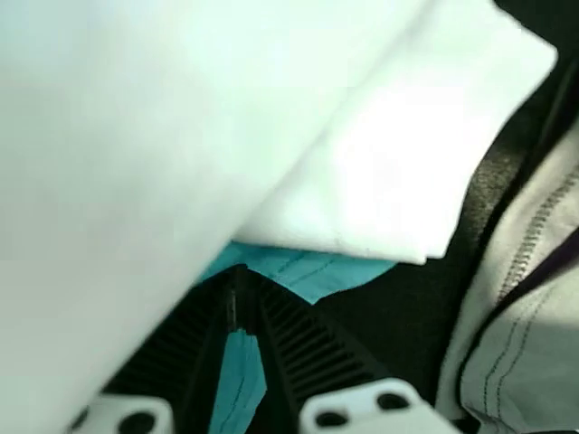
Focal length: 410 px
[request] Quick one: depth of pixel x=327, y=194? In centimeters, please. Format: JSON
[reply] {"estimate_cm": 12.1}
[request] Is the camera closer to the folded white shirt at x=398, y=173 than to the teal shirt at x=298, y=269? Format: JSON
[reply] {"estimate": true}
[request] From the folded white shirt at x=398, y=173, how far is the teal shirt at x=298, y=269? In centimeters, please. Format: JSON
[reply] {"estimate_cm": 6.0}
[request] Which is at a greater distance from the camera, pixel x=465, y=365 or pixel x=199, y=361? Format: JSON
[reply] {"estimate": "pixel x=465, y=365"}
